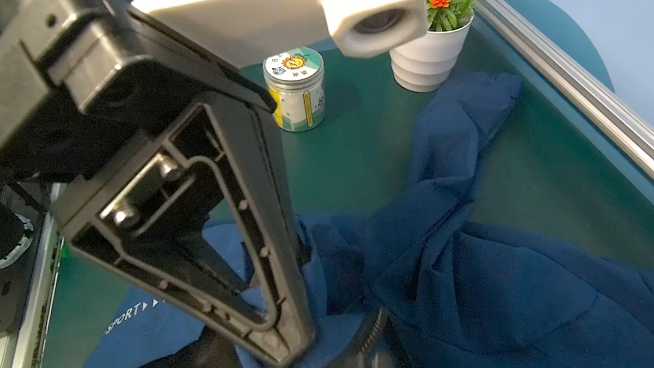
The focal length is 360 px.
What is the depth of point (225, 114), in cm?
10.8
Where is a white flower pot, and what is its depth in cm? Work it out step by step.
Position in the image: (421, 59)
Edge pixels: (395, 78), (462, 45)
Apparent size = sqrt((462 - 395)**2 + (78 - 45)**2) = 75 px
Real size ~ 11.4 cm
Distance from the camera = focal length * real size / apparent size = 360 * 11.4 / 75 = 54.7 cm
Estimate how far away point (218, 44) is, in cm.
11.8
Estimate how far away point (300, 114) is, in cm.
51.7
